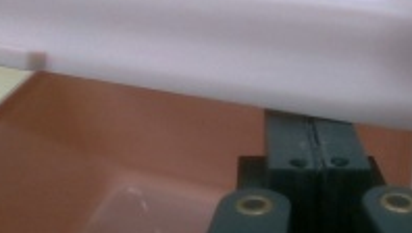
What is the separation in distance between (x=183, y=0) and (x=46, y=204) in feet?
0.79

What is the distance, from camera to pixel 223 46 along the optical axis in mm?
90

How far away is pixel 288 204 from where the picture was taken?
0.07 m

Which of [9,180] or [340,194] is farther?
[9,180]

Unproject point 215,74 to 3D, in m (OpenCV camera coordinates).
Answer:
(0.002, -0.009, 0.093)

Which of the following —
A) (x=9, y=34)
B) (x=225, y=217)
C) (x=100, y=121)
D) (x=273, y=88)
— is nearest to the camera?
(x=225, y=217)

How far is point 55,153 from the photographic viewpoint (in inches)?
11.72

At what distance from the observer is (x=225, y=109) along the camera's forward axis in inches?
11.03

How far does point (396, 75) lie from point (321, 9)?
0.060 feet

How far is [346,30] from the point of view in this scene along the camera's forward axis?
80 millimetres

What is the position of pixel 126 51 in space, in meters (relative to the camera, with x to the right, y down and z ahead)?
(-0.017, -0.014, 0.101)

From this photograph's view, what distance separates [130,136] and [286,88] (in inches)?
9.72

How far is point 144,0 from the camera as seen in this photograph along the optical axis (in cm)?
9.5

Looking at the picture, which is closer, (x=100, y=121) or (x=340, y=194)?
(x=340, y=194)

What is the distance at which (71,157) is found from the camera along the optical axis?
312 millimetres

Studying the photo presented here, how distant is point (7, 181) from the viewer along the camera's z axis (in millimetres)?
267

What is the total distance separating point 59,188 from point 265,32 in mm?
251
